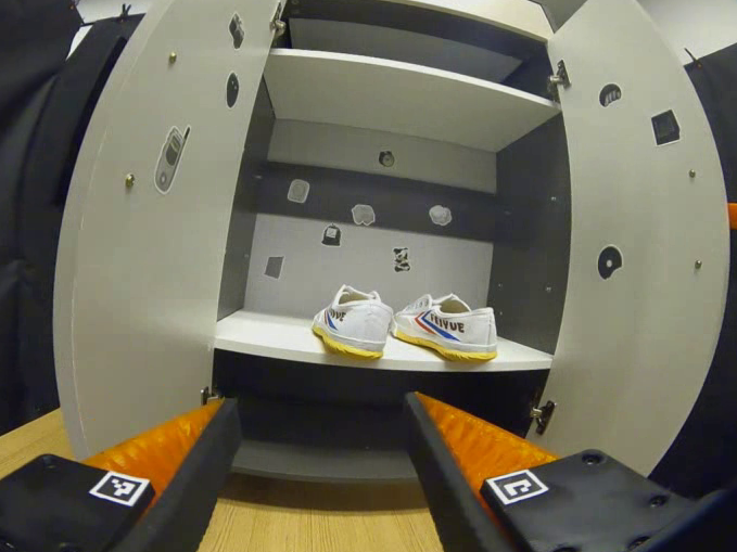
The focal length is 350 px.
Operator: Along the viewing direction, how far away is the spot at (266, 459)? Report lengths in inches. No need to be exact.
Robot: 18in
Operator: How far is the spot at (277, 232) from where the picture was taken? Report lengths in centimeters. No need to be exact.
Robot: 64cm
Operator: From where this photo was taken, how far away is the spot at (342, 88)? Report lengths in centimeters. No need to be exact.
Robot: 48cm
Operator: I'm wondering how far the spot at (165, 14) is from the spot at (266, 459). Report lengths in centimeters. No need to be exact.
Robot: 60cm
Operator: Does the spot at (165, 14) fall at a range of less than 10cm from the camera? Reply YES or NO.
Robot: NO
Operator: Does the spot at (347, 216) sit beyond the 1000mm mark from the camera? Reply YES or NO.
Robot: NO
